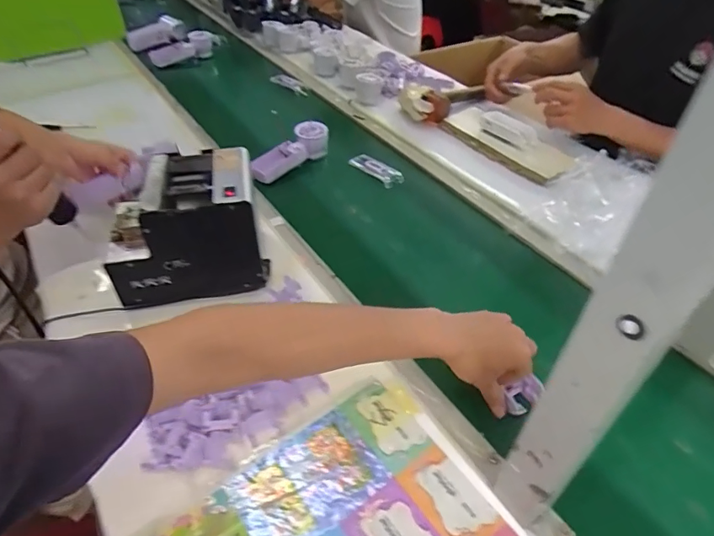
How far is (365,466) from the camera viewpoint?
459 millimetres

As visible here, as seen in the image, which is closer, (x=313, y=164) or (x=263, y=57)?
(x=313, y=164)

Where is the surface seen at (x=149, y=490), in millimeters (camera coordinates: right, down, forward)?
(-195, 208, 447)

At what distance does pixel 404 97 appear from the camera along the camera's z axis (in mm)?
1037

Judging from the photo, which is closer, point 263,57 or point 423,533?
point 423,533

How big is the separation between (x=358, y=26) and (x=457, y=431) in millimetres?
1603

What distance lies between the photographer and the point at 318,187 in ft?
2.890

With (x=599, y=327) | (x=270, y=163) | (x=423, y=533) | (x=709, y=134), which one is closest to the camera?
(x=709, y=134)

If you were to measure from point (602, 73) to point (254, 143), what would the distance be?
0.909 meters

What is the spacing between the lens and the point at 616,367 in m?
0.277

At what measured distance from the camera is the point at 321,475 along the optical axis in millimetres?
451

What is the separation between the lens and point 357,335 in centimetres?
40.5

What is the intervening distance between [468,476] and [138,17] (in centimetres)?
211.8

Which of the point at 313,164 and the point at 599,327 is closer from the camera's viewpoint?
the point at 599,327

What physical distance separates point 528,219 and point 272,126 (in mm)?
774

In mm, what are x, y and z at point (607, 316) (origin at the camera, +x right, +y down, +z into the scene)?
(140, 27, 266)

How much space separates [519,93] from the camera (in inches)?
39.85

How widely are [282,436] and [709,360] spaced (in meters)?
0.519

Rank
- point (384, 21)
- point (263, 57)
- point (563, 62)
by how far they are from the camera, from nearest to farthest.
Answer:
point (563, 62), point (263, 57), point (384, 21)

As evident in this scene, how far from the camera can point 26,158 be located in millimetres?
490

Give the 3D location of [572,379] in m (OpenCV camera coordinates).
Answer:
(0.140, 0.072, 0.309)

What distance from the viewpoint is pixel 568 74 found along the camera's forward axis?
112.9 cm

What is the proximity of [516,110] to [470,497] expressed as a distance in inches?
33.50
